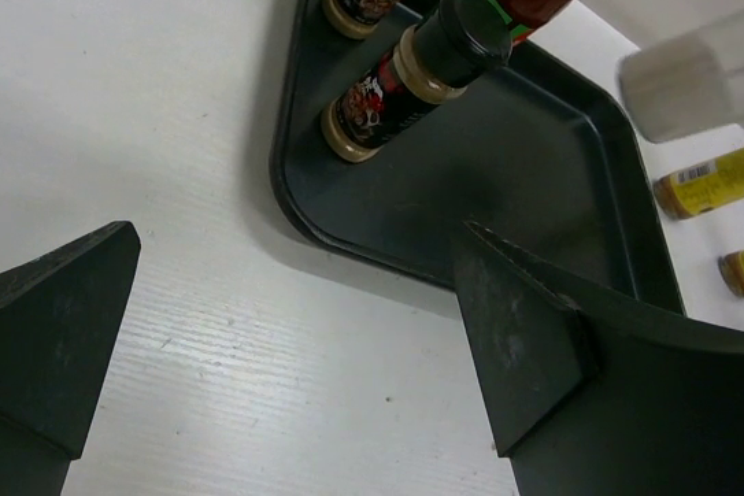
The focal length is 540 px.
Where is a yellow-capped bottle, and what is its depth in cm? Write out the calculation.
Pixel: (699, 188)
Edge pixels: (703, 163), (718, 207)
Size in pixels = √((718 − 703)² + (207 − 163)²) = 46 px
True size ≈ 4.1 cm
Depth = focal length × true size ÷ size in pixels = 540 × 4.1 ÷ 46 = 48.1 cm
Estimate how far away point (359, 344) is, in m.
0.257
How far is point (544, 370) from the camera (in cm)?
9.1
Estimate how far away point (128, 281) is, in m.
0.145
